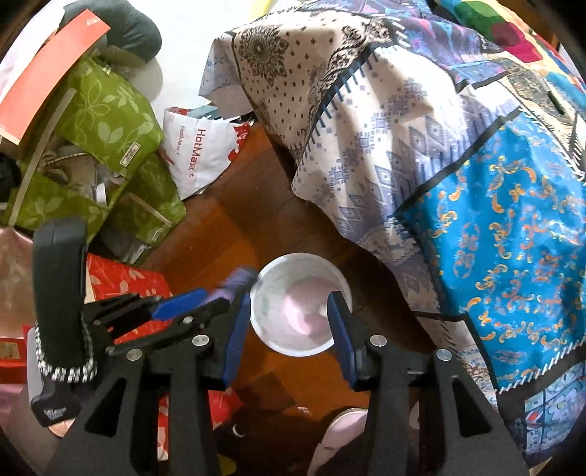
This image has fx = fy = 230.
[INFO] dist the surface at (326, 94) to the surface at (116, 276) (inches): 24.1
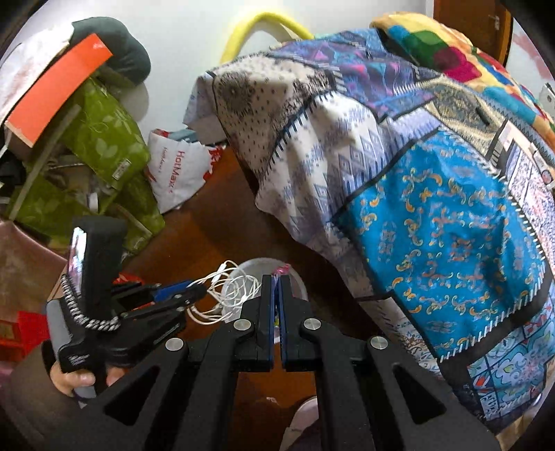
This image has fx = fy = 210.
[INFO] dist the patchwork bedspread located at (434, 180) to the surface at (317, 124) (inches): 5.5
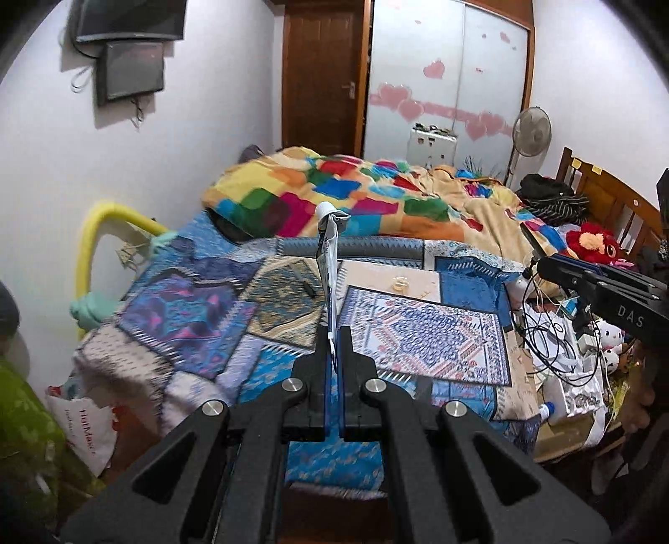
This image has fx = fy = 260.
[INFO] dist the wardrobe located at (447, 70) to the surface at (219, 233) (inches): 85.1
